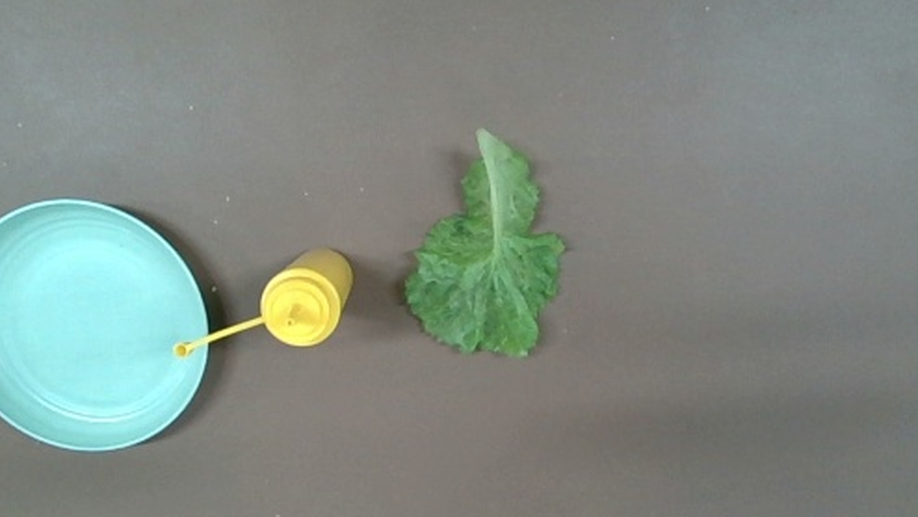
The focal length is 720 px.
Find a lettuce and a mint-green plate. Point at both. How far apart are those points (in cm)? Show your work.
Lettuce: pixel (487, 265), depth ≈ 54.5 cm
Mint-green plate: pixel (80, 324), depth ≈ 57.1 cm
Difference across the image ≈ 32.5 cm
Depth difference = 57.1 - 54.5 = 2.6 cm
Total distance = √(difference across the image² + depth difference²) = √(32.5² + 2.6²) = 32.6 cm
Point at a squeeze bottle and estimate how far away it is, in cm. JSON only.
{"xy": [303, 300], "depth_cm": 41.9}
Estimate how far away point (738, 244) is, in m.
0.563
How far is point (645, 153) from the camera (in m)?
0.549
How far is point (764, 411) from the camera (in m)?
0.591
